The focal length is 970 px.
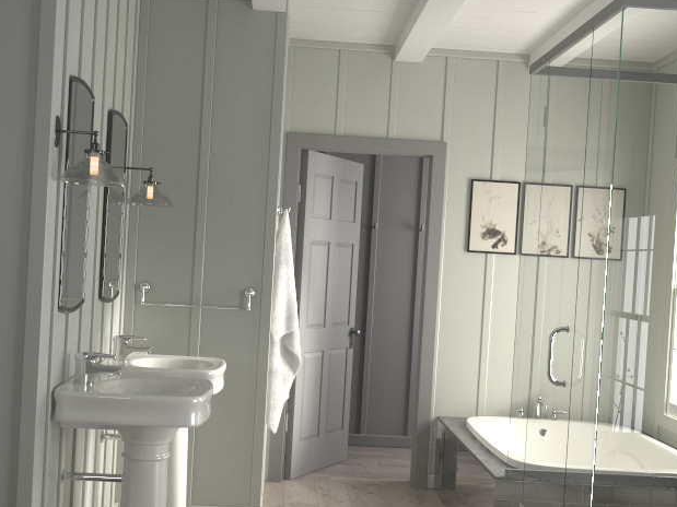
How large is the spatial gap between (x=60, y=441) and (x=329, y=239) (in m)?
3.08

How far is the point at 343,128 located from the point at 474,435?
206cm

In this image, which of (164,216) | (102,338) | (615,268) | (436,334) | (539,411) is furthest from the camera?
(436,334)

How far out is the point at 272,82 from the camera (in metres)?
5.04

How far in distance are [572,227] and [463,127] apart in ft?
8.42

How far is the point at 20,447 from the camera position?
10.6 feet

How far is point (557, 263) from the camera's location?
12.6 feet

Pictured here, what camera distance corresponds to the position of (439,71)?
613cm

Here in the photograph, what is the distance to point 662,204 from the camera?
3.26m

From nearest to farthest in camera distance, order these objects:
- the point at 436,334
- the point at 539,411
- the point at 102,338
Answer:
the point at 539,411 < the point at 102,338 < the point at 436,334

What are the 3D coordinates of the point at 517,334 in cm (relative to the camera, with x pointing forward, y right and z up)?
(440, 82, -37)

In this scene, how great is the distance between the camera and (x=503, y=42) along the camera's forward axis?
5.86 meters

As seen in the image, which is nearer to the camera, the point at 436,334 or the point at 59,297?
the point at 59,297

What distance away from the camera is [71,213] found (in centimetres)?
357

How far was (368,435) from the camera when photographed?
7.38 metres

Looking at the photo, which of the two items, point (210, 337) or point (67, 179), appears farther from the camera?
point (210, 337)

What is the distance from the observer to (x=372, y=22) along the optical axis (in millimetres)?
5554

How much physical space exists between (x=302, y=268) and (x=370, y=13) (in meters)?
1.65

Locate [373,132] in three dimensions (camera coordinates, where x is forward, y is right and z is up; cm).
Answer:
(610, 22, 76)

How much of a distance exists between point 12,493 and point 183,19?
2.72 m

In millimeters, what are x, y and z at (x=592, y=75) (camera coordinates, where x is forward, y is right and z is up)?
(3545, 922, 645)

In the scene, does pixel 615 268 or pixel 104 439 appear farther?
pixel 104 439

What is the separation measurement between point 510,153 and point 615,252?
297 cm
